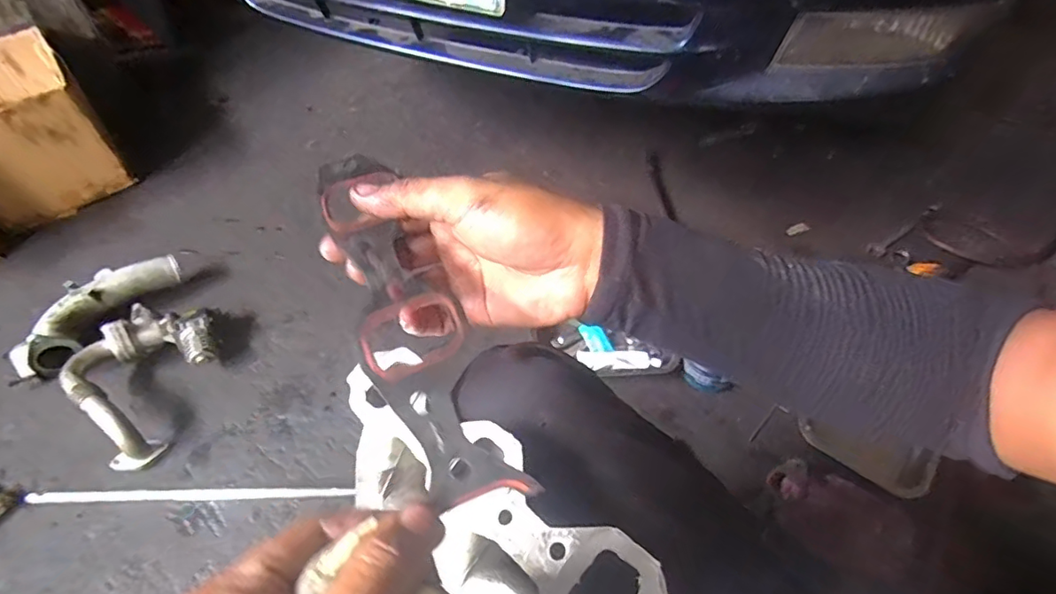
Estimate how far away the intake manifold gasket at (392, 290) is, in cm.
28.8
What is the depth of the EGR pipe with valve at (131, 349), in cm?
89.9
